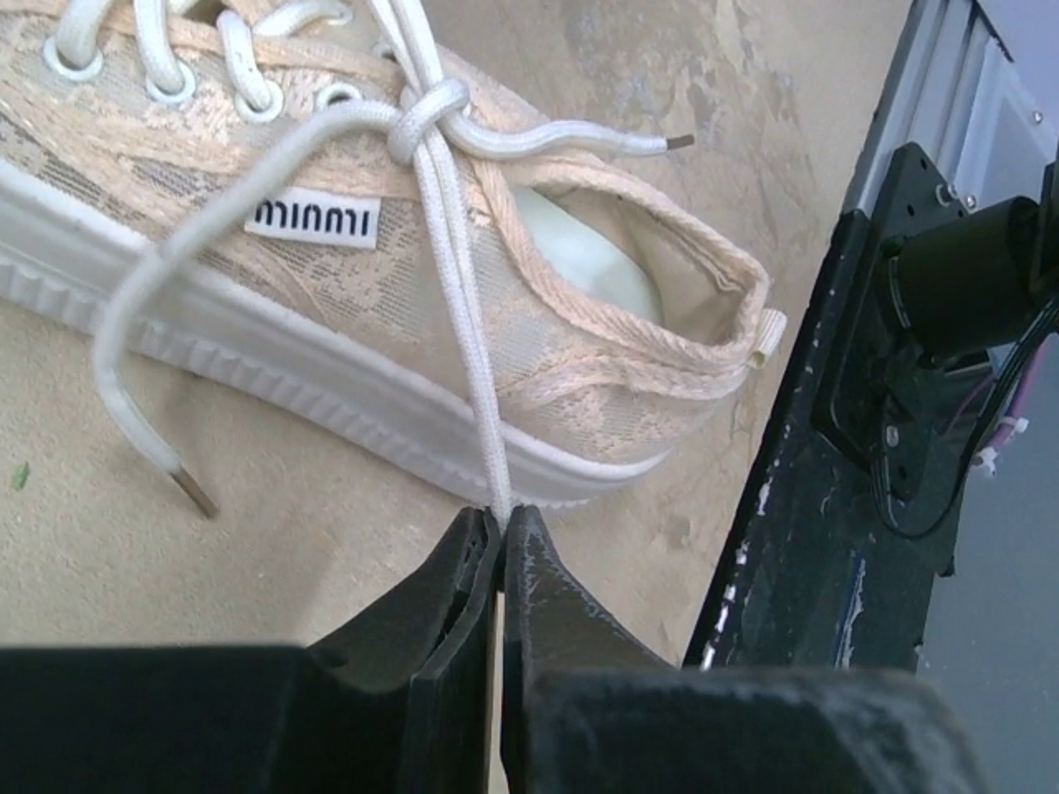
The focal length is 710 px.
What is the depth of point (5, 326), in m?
0.153
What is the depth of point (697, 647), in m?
0.249
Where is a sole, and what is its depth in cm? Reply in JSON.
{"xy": [7, 232], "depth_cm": 12.8}
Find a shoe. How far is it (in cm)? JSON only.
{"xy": [255, 191], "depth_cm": 12.4}
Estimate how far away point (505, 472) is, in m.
0.144
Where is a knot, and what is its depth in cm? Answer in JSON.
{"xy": [445, 98], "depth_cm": 12.7}
